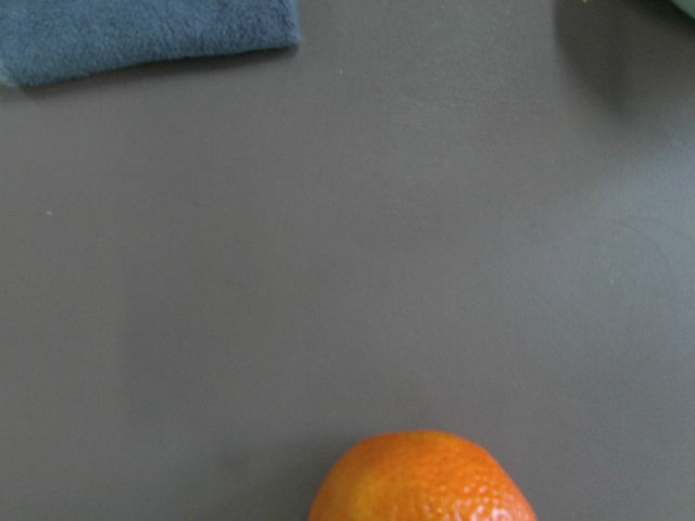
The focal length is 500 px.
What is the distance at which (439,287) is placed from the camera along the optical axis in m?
0.190

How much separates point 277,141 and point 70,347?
0.113 meters

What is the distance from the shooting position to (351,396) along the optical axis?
0.610 feet

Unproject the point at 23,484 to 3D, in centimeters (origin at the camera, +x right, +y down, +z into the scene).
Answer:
(-12.1, 8.4, 18.6)

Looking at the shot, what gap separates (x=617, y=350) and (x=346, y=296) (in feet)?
0.333

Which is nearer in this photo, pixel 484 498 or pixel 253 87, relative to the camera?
pixel 484 498

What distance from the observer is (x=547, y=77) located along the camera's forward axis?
7.88 inches

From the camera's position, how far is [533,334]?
187 mm

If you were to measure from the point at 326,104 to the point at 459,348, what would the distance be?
109 mm

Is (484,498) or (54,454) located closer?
(484,498)

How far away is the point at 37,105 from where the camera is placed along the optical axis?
0.206 metres

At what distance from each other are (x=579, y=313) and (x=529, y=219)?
39 millimetres

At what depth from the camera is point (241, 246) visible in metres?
0.196

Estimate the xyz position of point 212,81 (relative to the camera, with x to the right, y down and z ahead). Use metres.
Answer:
(-0.056, -0.072, 0.205)

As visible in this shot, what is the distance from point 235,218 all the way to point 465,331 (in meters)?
0.099

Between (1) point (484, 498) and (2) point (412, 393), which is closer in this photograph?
(1) point (484, 498)

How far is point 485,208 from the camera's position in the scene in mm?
194

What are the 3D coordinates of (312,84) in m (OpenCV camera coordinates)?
(-0.015, -0.071, 0.204)

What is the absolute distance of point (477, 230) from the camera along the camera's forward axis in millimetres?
193

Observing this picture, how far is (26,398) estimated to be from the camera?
0.190 metres

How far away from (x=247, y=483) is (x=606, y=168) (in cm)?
18.0
